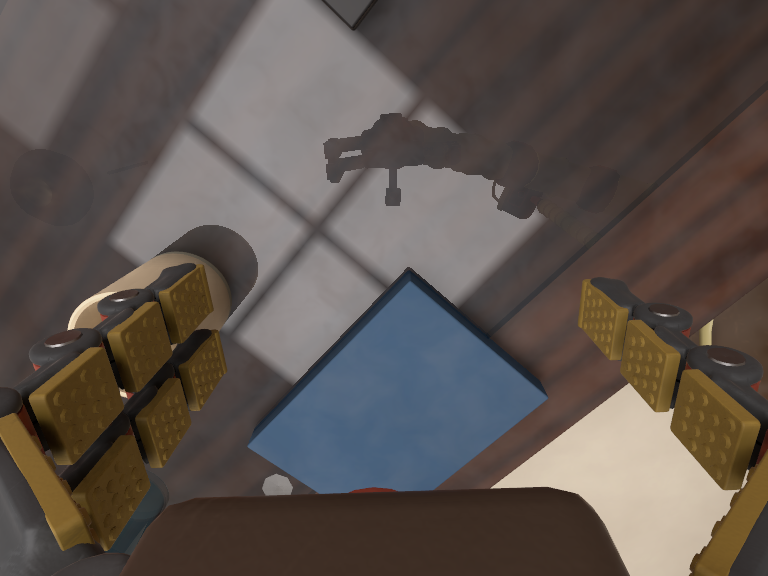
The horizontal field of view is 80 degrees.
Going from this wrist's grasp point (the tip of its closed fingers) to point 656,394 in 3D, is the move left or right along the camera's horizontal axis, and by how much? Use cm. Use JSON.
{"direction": "right", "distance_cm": 6.7}

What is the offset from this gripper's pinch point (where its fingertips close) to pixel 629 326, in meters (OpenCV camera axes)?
(0.066, 0.003, -0.037)

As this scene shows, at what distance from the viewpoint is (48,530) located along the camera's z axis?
62 mm

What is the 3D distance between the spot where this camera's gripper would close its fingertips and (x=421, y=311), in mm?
212

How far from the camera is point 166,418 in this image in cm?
13.3

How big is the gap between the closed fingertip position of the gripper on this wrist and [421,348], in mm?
230

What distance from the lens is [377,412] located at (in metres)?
0.419

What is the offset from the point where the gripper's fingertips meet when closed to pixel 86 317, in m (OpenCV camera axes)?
(-0.214, 0.013, 0.156)

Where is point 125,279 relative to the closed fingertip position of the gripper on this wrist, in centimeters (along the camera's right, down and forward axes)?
(-18.8, -1.4, 15.8)

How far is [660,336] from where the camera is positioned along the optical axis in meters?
0.122

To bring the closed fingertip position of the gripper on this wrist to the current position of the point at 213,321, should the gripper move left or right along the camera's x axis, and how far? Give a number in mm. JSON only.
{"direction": "left", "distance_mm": 138}

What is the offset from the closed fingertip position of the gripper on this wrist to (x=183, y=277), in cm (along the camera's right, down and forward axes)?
(-7.0, -1.1, -1.9)

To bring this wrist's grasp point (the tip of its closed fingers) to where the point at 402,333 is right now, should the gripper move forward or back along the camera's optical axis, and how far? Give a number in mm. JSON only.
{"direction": "forward", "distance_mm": 218}

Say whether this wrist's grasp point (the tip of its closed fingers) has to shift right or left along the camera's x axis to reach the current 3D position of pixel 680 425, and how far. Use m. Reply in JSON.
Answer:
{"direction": "right", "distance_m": 0.066}

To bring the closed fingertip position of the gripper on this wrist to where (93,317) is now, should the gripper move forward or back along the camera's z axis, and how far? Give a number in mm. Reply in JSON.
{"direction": "forward", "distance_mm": 166}

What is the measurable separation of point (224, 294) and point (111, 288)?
91 millimetres

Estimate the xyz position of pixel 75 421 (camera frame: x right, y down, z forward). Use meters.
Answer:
(-0.066, 0.029, 0.099)

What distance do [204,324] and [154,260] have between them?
0.245 feet

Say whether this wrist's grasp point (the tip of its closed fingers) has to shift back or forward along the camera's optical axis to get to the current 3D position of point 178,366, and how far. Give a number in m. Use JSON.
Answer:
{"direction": "back", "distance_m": 0.019}
